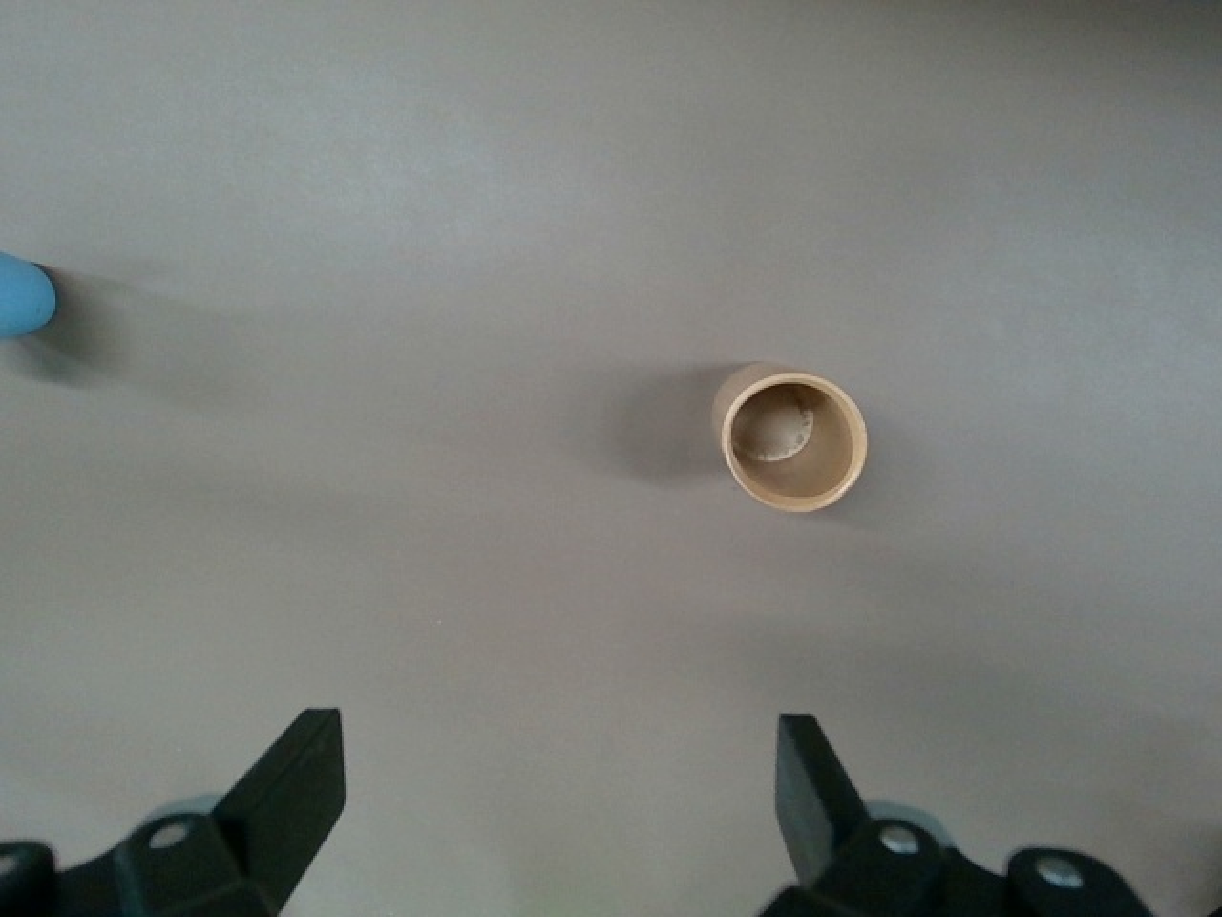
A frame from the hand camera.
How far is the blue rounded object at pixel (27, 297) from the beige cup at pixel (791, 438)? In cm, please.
It's about 56.8 cm.
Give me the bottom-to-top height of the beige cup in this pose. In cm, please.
It's 12.3 cm tall.
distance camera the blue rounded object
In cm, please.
The depth is 53.4 cm.
